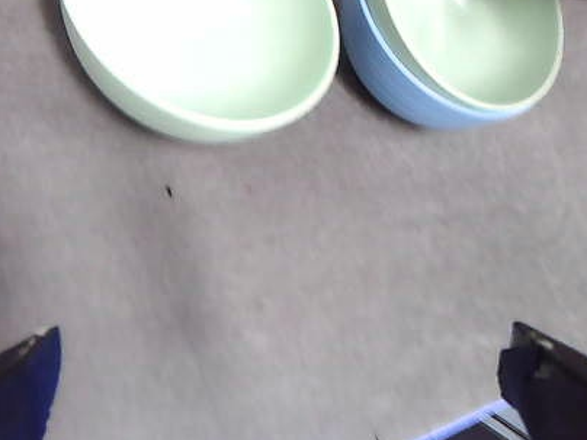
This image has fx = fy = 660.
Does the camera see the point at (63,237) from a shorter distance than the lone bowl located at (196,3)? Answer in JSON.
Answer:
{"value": true}
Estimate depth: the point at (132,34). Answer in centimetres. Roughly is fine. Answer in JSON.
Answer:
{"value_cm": 34}
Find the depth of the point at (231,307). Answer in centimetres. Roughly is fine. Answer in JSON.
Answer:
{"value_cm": 32}
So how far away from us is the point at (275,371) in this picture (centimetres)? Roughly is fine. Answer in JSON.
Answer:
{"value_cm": 32}
